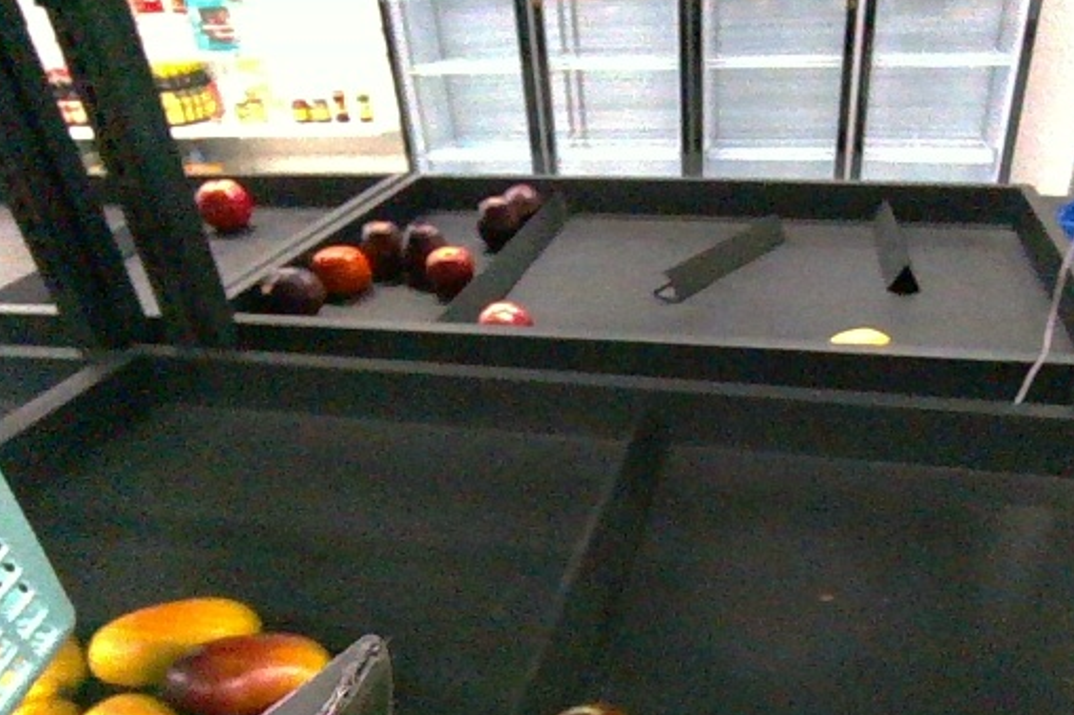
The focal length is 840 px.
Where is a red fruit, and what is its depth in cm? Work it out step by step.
Position in the image: (450, 264)
Opposite edges: (430, 287), (468, 250)
Span in pixels = √((468 − 430)² + (287 − 250)²) = 53 px
Actual span ≈ 8.3 cm
Distance from the camera = focal length × actual span / span in pixels = 840 × 8.3 / 53 = 131.5 cm
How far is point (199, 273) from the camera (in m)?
1.021
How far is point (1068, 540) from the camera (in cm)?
79.3
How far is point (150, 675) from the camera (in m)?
0.627
